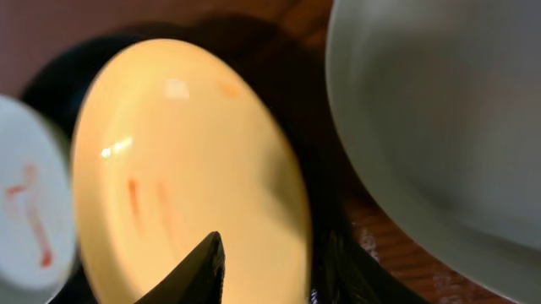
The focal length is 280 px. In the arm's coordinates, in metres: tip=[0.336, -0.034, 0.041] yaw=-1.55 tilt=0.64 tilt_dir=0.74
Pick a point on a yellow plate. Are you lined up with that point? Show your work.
Yellow plate: at (186, 160)
Spot straight below the gripper: (312, 222)
Gap right in the image ≈ -0.075 m
Gap up in the image ≈ 0.031 m
Image right, in the arm's axes = (cos(yaw), sin(yaw)) = (cos(-1.55), sin(-1.55)) = (0.021, -1.000)
Image up, in the arm's axes = (-sin(yaw), cos(yaw)) = (1.000, 0.021)
Move = gap right × image right + gap up × image up = -0.075 × (0.021, -1.000) + 0.031 × (1.000, 0.021) = (0.029, 0.076) m
Target = tip + move = (0.336, -0.034) + (0.029, 0.076) = (0.365, 0.042) m
Distance to move = √(0.029² + 0.076²) = 0.081 m
Lined up (within 0.02 m)? 0.081 ≥ 0.02, so no
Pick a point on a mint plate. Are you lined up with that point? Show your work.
Mint plate: at (439, 118)
Spot straight below the gripper: (312, 222)
Gap right in the image ≈ 0.056 m
Gap up in the image ≈ 0.050 m
Image right, in the arm's axes = (cos(yaw), sin(yaw)) = (cos(-1.55), sin(-1.55)) = (0.021, -1.000)
Image up, in the arm's axes = (-sin(yaw), cos(yaw)) = (1.000, 0.021)
Move = gap right × image right + gap up × image up = 0.056 × (0.021, -1.000) + 0.050 × (1.000, 0.021) = (0.051, -0.055) m
Target = tip + move = (0.336, -0.034) + (0.051, -0.055) = (0.387, -0.089) m
Distance to move = √(0.051² + (-0.055)²) = 0.075 m
Lined up (within 0.02 m)? 0.075 ≥ 0.02, so no
